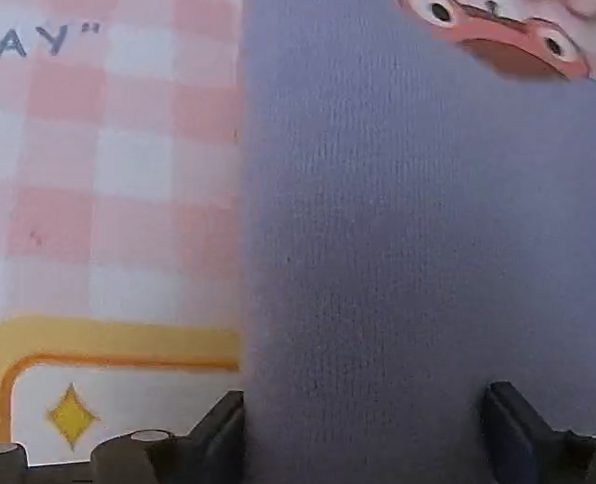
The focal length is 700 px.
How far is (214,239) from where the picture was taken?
21.8 cm

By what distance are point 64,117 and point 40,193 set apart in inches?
1.21

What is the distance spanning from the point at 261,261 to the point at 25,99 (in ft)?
0.370

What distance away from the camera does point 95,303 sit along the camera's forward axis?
7.53 inches

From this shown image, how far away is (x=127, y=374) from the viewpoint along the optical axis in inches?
7.28

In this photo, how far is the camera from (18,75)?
8.58 inches

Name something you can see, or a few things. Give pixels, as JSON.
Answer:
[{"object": "folded lavender garment", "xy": [448, 227]}]

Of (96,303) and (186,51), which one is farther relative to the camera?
(186,51)

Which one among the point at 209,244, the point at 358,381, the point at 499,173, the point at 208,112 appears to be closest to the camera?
the point at 358,381

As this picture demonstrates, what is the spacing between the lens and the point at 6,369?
171 millimetres

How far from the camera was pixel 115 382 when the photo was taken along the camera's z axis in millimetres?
182

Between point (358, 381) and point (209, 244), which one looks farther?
point (209, 244)

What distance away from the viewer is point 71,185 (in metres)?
0.207

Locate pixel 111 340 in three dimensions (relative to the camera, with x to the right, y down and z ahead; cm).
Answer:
(-5.2, 2.7, 18.8)

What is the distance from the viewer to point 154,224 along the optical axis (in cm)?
21.2

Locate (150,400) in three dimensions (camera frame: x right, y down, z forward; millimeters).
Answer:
(-41, 43, 183)

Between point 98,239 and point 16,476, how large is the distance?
121mm

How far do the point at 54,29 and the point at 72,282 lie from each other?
10.0 centimetres
